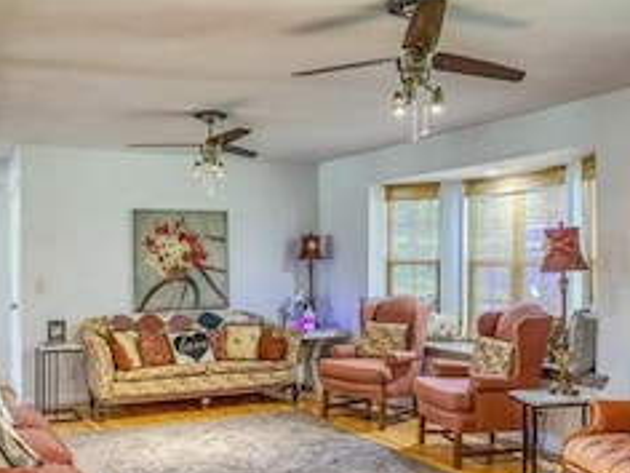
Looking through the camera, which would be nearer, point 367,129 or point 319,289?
point 367,129

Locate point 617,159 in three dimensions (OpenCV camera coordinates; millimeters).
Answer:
(1889, -467, 4626)

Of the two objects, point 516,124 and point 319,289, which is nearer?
point 516,124

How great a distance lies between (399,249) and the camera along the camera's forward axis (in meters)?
7.01

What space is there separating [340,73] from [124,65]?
3.90 feet

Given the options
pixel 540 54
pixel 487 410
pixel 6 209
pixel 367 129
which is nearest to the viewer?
pixel 540 54

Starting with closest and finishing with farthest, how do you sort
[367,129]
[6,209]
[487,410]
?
[487,410]
[367,129]
[6,209]

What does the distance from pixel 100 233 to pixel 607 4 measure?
16.5ft

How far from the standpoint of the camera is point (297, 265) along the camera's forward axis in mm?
7817

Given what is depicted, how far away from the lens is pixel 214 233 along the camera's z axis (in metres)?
7.37

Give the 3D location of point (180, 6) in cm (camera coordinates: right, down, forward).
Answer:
(-56, -94, 303)

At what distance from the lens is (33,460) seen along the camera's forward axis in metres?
2.62

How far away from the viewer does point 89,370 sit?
20.6 feet

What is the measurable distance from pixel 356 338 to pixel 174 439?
240cm

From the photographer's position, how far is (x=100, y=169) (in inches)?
269

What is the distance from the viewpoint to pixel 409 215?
273 inches

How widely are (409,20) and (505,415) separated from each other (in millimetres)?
2773

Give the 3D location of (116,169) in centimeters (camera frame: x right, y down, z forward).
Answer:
(-192, -62, 691)

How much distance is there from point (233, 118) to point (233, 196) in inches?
85.5

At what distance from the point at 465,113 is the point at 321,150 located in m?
1.99

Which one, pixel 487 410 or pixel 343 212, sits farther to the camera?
pixel 343 212

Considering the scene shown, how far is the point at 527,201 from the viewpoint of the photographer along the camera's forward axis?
19.3 ft

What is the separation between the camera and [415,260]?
6885mm
